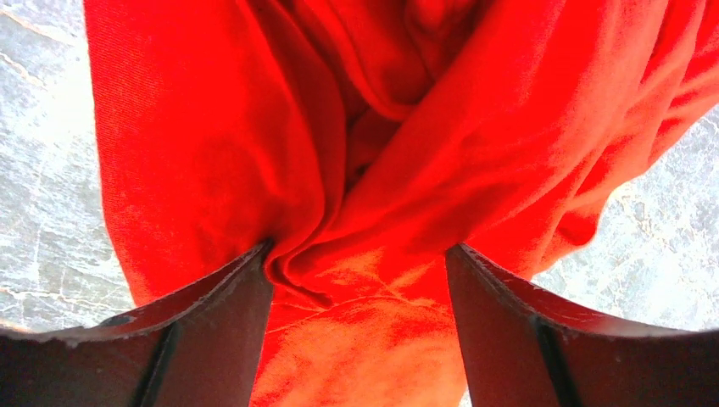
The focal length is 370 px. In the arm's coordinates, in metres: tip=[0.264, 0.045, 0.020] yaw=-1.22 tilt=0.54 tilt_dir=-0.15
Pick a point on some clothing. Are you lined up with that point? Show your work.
Clothing: at (373, 131)
Spot straight below the gripper: (360, 250)
Offset right in the image: about 0.006 m
Offset up in the image: about 0.047 m
Image right, in the arm's axes = (cos(yaw), sin(yaw)) = (cos(-1.22), sin(-1.22)) = (0.344, -0.939)
Image up, in the arm's axes = (-sin(yaw), cos(yaw)) = (0.939, 0.344)
Move = offset right * image right + offset up * image up = 0.006 * (0.344, -0.939) + 0.047 * (0.939, 0.344) = (0.046, 0.011) m
Goal = tip + move = (0.264, 0.045) + (0.046, 0.011) = (0.310, 0.056) m
Distance to move = sqrt(0.046^2 + 0.011^2) = 0.047 m
Lined up (within 0.02 m)? 0.047 >= 0.02, so no
